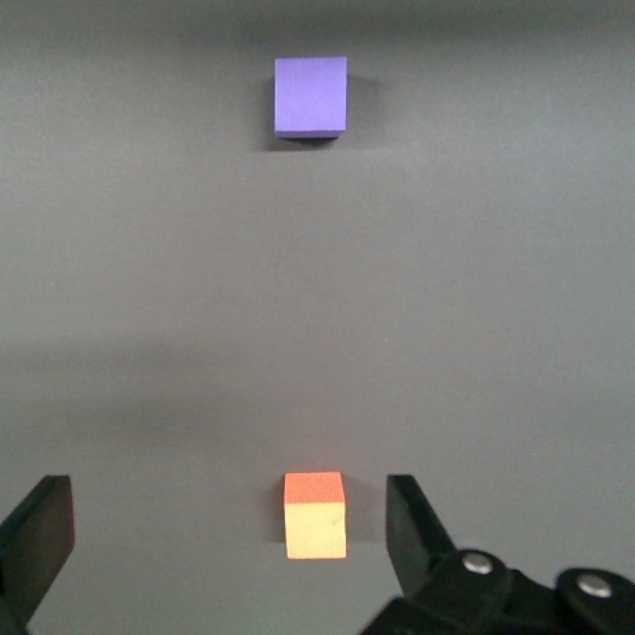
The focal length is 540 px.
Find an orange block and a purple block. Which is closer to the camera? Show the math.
Orange block: pixel (314, 515), depth ≈ 54.2 cm
Purple block: pixel (310, 96), depth ≈ 46.9 cm
Comparison: 46.9 < 54.2
Closer: purple block
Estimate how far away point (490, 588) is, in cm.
9.7
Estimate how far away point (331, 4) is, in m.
0.501
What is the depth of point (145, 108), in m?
0.529
